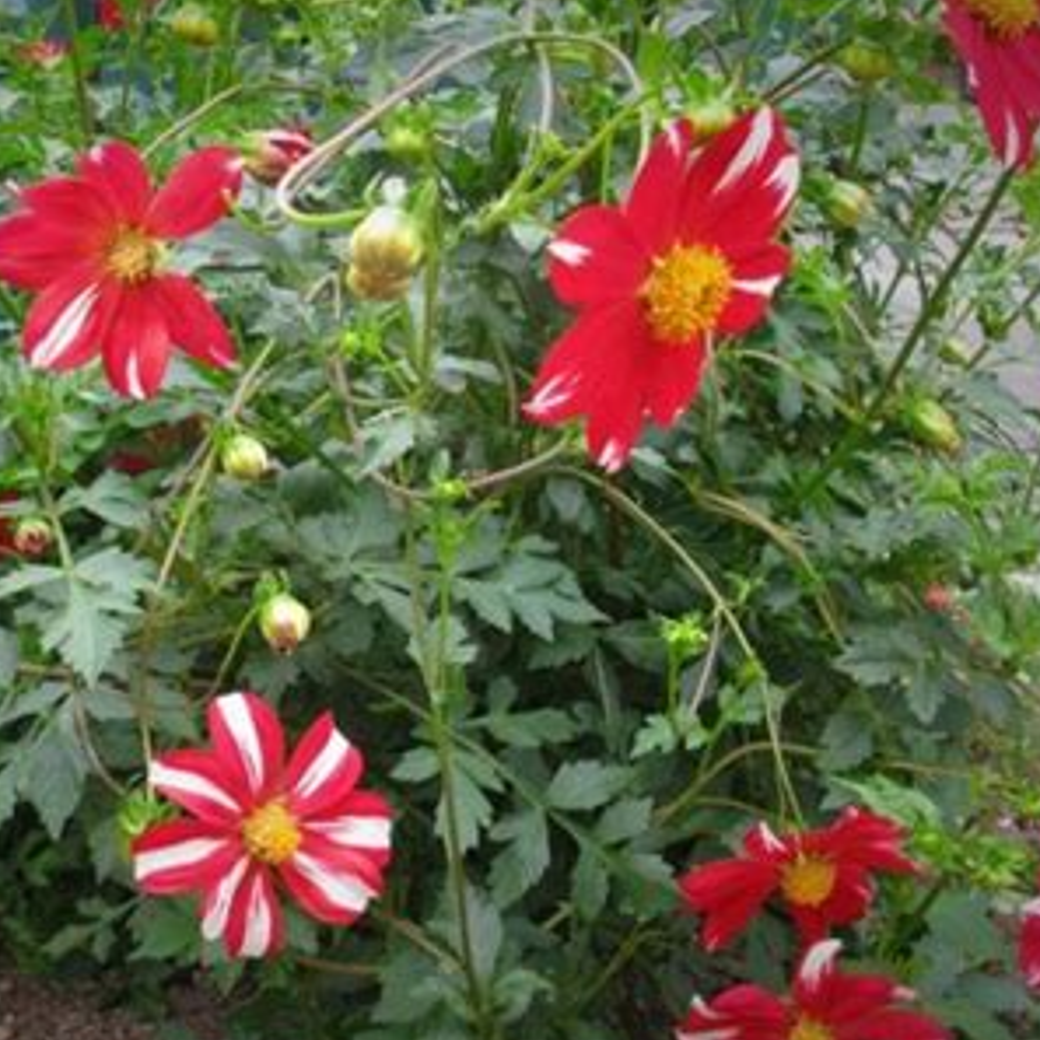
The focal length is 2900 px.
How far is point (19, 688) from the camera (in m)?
0.789
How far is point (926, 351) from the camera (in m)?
0.877
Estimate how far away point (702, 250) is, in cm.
65.7
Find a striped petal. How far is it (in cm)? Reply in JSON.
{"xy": [246, 740], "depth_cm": 69.1}
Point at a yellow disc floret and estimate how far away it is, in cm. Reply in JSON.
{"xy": [688, 292], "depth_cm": 65.5}
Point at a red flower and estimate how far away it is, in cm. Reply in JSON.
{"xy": [667, 278], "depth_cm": 65.5}
